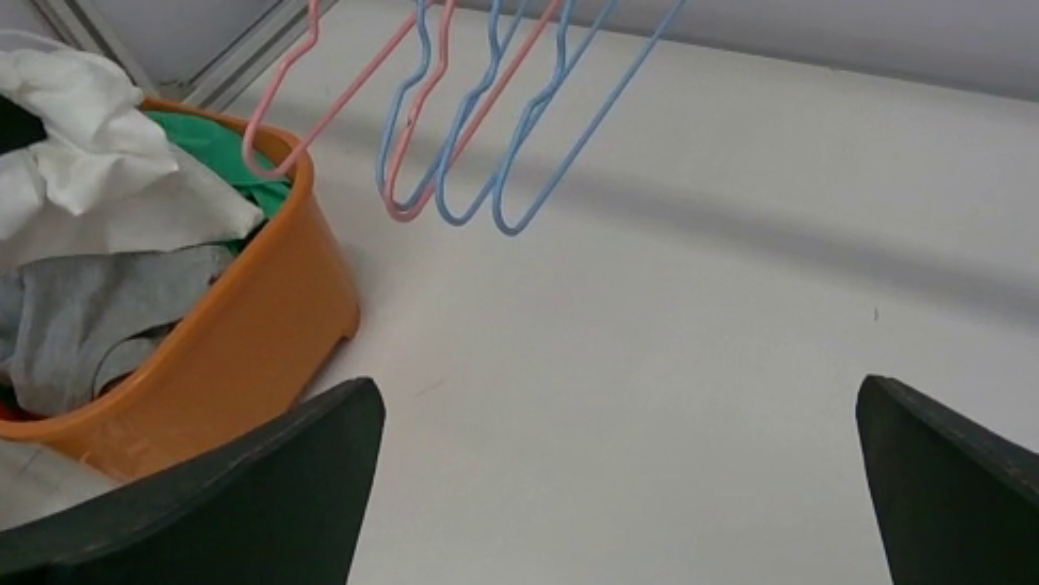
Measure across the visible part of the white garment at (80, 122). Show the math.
Real size ≈ 12.8 cm
Edges: (64, 47), (108, 252)
Size in pixels = √((108 - 64)² + (252 - 47)²) = 210 px
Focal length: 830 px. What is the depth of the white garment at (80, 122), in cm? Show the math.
Depth = focal length × real size / size in pixels = 830 × 12.8 / 210 = 50.6 cm
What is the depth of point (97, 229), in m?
0.530
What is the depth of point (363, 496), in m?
0.143
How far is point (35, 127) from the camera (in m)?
0.483
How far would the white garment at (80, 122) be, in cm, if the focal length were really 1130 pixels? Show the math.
Depth = focal length × real size / size in pixels = 1130 × 12.8 / 210 = 68.9 cm
